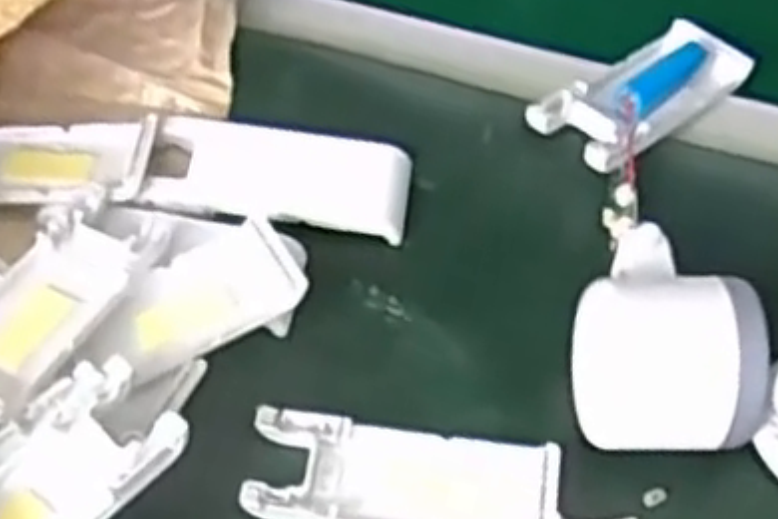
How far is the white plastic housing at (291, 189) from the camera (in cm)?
47.6
